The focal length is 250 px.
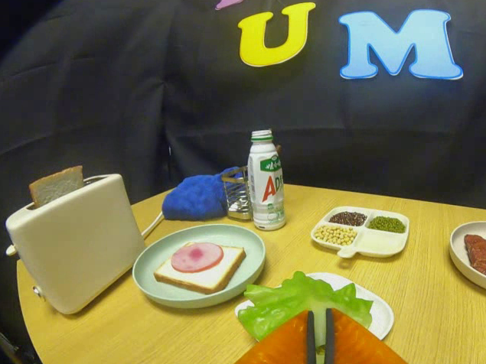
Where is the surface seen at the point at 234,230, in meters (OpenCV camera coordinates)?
(-0.017, 0.091, 0.411)

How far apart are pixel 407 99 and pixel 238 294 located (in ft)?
2.074

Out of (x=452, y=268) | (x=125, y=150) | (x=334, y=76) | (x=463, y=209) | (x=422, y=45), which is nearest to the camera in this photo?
(x=452, y=268)

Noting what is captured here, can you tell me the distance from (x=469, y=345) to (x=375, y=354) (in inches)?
6.77

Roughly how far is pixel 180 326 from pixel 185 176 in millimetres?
968

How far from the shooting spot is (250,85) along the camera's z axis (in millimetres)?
826

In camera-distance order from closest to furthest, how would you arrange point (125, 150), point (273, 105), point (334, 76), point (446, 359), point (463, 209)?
point (446, 359) < point (463, 209) < point (334, 76) < point (273, 105) < point (125, 150)

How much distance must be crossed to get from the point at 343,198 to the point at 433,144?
293mm

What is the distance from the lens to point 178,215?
0.560 m

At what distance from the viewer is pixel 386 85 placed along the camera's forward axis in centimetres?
54.2

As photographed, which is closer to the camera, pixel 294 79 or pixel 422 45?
pixel 422 45

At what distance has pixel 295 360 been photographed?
0.245ft

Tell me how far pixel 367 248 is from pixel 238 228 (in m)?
0.207

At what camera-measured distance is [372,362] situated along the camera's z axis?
6.2 centimetres

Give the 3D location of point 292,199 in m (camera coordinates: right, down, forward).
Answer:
(0.120, 0.051, 0.608)

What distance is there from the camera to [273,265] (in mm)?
336

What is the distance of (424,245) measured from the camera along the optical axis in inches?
11.65

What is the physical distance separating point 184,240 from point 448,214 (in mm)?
517

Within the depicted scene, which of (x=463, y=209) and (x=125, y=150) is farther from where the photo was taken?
(x=125, y=150)

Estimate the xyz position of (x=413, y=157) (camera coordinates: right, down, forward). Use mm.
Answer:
(433, -87, 541)

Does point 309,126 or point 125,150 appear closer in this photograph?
point 309,126

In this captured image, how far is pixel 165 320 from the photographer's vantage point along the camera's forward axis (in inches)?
9.43

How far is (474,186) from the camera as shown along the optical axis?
438mm
